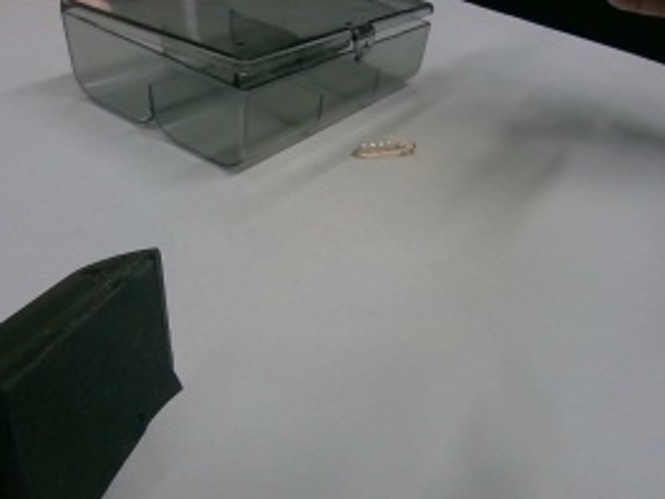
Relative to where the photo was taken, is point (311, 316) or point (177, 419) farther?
point (311, 316)

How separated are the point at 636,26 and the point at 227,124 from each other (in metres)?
0.50

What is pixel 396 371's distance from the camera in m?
0.18

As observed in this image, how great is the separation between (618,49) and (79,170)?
550mm

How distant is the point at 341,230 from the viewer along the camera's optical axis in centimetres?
24.5

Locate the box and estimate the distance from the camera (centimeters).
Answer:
[243,54], 24.7 centimeters

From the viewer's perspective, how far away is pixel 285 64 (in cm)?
26.3

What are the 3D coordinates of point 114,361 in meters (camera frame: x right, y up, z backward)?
(-0.028, -0.015, -0.074)

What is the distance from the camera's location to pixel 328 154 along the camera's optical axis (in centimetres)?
29.5

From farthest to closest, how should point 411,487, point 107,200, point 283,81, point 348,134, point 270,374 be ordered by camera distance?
point 348,134
point 283,81
point 107,200
point 270,374
point 411,487

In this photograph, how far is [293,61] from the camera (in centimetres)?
26.6

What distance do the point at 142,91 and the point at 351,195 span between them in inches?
4.60

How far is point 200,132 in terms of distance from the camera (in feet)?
0.90

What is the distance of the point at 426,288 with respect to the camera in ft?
0.72

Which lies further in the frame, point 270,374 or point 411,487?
point 270,374

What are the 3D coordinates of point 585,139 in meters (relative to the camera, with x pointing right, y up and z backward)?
(0.170, 0.074, -0.353)

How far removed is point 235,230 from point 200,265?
0.03 meters

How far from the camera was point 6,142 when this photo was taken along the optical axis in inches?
10.58
